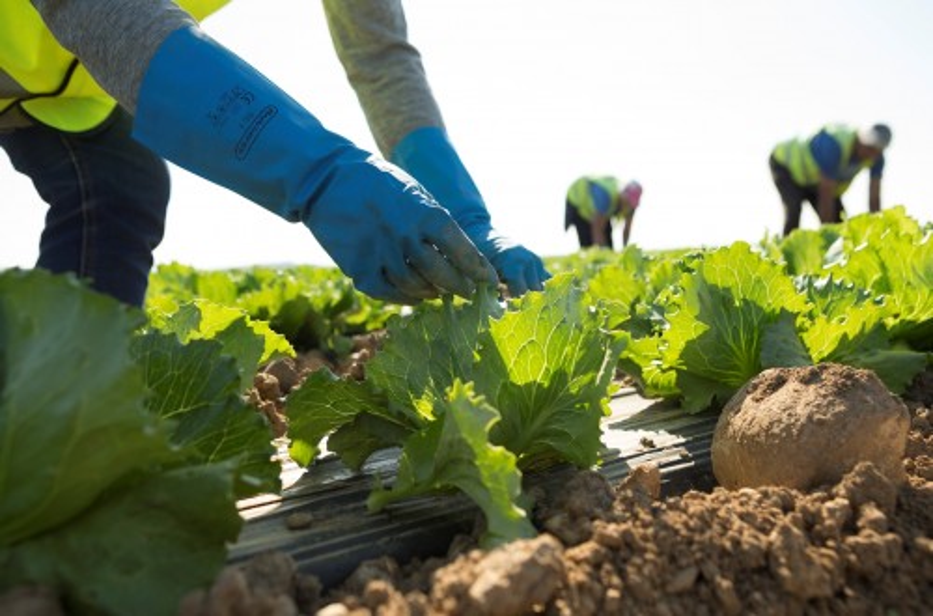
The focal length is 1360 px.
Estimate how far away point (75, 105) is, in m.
1.471
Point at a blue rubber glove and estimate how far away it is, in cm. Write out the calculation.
Location: (301, 170)
Opposite edges: (148, 70), (473, 290)
Size in pixels = sqrt((473 - 148)^2 + (290 - 70)^2) = 392 px
Real size ≈ 31.2 cm
Distance from the camera = focal length * real size / size in pixels = 1360 * 31.2 / 392 = 108.2 cm
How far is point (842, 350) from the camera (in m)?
1.201
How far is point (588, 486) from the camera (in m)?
0.933
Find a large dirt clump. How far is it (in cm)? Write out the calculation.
Location: (808, 428)
Opposite edges: (713, 441), (909, 415)
Size in pixels = sqrt((909 - 713)^2 + (441 - 415)^2) = 198 px
Real size ≈ 14.1 cm
Distance from the camera = focal length * real size / size in pixels = 1360 * 14.1 / 198 = 96.8 cm
